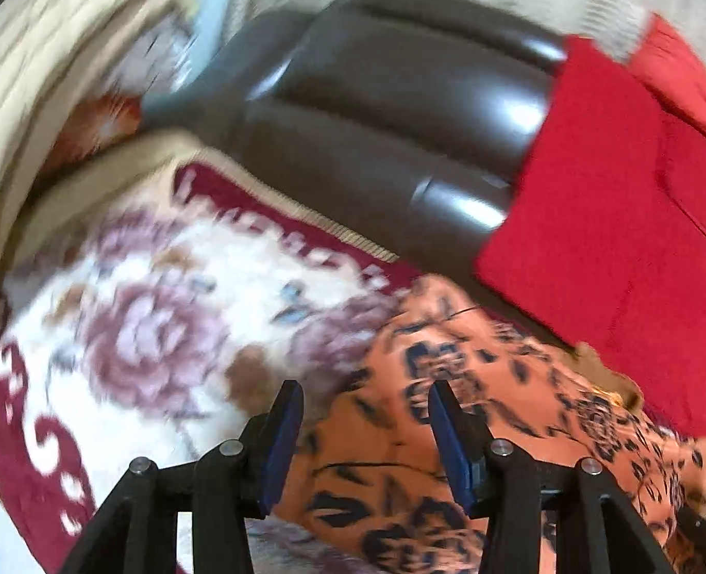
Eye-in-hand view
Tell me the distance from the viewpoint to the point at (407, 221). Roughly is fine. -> 43 centimeters
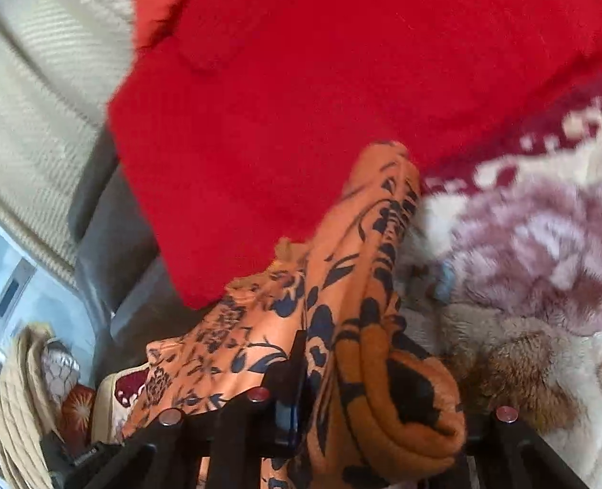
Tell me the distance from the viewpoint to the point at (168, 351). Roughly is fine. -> 37 centimeters
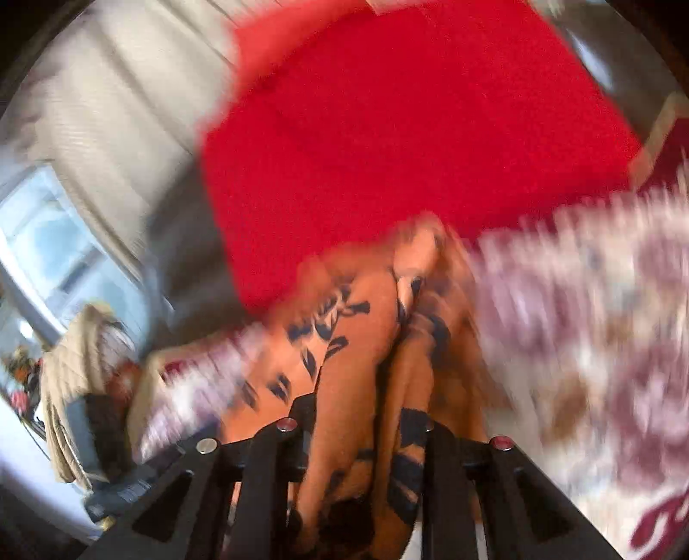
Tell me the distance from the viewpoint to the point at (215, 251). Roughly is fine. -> 60 centimeters
